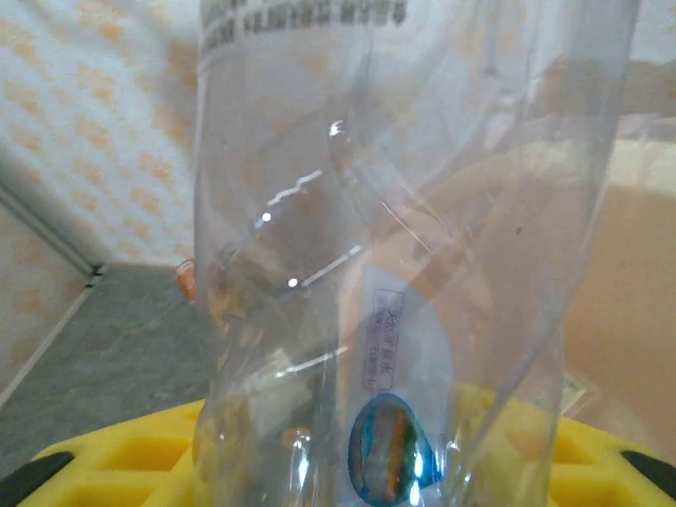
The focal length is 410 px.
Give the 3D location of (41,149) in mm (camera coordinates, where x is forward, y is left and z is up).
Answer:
(618, 454, 152)

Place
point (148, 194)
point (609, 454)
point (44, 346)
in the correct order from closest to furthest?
point (609, 454) → point (148, 194) → point (44, 346)

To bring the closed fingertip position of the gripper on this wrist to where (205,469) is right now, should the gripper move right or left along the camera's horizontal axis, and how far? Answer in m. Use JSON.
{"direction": "left", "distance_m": 0.022}

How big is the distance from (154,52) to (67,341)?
54.3 centimetres

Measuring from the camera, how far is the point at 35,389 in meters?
0.658

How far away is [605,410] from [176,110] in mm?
549

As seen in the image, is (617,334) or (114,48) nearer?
(617,334)

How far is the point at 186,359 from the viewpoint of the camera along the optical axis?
614 mm

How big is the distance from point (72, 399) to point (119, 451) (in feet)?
2.299

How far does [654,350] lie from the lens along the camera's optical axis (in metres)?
0.326

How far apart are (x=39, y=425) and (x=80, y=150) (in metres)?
0.411

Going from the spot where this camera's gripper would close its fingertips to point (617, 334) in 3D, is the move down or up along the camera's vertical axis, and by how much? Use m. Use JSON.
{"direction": "down", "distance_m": 0.035}

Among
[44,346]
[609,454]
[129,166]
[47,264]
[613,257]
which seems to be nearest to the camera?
[609,454]

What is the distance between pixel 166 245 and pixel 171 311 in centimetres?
11.8

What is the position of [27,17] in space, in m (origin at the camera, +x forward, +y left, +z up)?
(0.439, 0.336, 0.249)

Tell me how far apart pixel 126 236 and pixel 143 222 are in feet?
0.265

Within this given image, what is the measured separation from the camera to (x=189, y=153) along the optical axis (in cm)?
52.7

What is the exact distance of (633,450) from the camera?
64mm

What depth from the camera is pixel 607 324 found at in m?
0.341

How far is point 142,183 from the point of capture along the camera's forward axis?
1.990 ft

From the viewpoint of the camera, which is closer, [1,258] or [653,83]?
[653,83]

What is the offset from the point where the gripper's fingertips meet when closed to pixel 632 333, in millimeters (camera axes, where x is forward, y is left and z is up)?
(236, -233, -32)

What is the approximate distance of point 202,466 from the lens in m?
0.062

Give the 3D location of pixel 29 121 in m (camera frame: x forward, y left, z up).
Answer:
(0.577, 0.442, 0.181)

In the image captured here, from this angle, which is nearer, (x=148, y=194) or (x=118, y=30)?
(x=118, y=30)

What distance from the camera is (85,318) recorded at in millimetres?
740

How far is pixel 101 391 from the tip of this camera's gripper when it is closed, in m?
0.663
